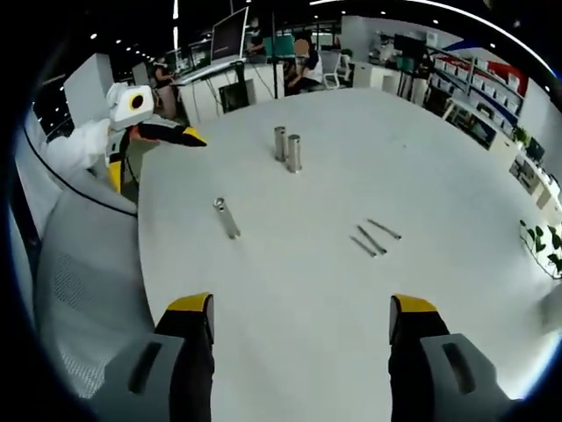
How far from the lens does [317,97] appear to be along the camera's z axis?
2.001ft

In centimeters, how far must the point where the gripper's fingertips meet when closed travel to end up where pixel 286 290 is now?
6.9

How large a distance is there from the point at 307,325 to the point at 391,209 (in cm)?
20.2

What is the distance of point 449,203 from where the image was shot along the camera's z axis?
26.1cm

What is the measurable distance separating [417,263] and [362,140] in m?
0.302

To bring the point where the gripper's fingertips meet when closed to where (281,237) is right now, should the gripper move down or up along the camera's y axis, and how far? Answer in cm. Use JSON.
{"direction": "up", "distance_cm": 3.4}

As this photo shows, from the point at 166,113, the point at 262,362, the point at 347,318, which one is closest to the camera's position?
the point at 262,362

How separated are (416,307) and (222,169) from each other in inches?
13.83

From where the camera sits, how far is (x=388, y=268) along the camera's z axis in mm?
199

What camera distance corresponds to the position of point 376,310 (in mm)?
169

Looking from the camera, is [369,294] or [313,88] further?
[313,88]

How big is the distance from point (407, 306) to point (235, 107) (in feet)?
9.160

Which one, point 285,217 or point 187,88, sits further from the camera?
point 187,88

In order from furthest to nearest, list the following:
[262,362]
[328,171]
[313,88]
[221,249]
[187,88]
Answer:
1. [313,88]
2. [187,88]
3. [328,171]
4. [221,249]
5. [262,362]

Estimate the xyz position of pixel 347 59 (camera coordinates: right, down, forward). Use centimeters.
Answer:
(100.2, -283.1, 240.1)

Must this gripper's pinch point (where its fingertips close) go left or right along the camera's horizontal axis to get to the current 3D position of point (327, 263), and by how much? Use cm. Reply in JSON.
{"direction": "right", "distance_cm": 3.7}

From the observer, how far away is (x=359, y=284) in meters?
0.190

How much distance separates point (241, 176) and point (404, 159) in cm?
33.7

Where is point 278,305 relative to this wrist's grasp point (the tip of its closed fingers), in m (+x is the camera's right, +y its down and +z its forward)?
(-0.018, 0.033, 0.055)

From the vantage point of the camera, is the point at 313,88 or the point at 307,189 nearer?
the point at 307,189

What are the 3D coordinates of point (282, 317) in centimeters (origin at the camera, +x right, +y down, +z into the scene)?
(-1.0, 10.5, 17.2)

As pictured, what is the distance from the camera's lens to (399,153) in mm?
357

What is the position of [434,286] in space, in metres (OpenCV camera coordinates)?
(0.181, 0.090, 0.175)

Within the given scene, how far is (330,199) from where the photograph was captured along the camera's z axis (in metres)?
0.271

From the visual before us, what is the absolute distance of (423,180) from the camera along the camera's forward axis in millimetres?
299

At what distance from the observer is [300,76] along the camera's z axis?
6.012 ft

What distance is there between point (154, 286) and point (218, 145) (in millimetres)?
329
